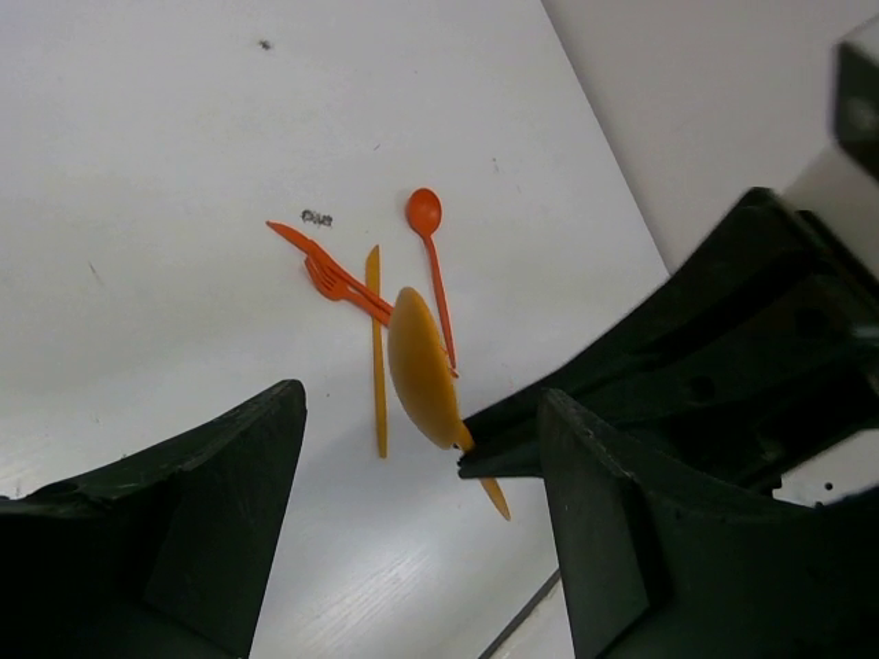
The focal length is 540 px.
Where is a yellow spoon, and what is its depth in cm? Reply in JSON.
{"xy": [416, 356], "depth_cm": 13.5}
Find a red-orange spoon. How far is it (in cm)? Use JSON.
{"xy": [422, 206], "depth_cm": 52.1}
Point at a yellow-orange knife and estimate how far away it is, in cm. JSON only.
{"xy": [374, 261], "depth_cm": 48.1}
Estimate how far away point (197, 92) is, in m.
0.421
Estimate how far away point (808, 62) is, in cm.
63.7
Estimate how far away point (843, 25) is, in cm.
60.7
